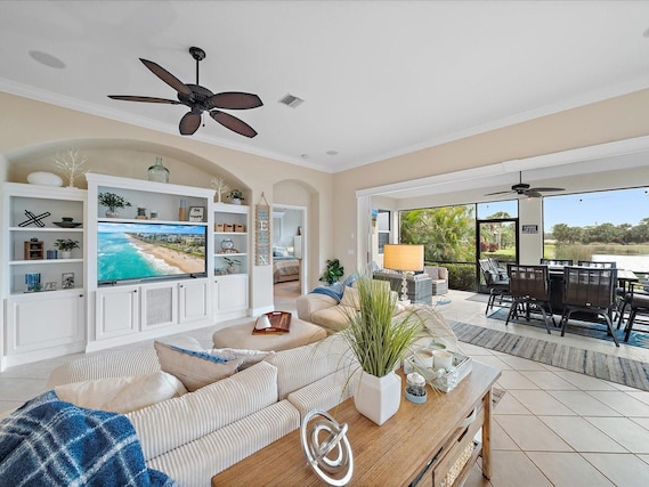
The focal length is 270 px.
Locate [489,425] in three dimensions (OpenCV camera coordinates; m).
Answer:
(0.99, 1.09, 1.61)

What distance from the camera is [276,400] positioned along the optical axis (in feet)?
4.04

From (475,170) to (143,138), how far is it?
4565mm

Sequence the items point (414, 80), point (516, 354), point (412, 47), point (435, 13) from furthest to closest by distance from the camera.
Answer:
point (516, 354) → point (414, 80) → point (412, 47) → point (435, 13)

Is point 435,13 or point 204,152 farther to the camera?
point 204,152

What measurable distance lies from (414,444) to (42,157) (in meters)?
4.84

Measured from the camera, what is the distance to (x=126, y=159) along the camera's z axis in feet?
12.9

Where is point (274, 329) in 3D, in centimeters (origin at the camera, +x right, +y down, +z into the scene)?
(-49, 84, 264)

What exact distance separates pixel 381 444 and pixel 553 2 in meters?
2.85

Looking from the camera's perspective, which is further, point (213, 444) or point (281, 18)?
point (281, 18)

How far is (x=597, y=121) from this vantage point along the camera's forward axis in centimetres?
291

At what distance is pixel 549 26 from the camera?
2017 mm

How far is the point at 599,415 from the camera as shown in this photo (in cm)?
214

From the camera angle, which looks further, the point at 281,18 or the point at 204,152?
the point at 204,152

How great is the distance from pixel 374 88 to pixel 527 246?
590 centimetres

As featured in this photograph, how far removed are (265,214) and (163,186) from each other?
1.63 m

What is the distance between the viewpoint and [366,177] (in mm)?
5307

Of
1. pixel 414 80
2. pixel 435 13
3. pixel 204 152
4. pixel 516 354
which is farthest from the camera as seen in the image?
pixel 204 152

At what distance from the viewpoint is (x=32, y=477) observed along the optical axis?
615mm

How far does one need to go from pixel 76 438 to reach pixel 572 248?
320 inches

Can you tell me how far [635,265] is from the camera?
17.5 ft

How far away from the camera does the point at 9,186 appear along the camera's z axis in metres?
2.92

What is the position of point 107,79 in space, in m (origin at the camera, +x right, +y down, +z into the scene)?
(-2.16, -1.64, 2.71)
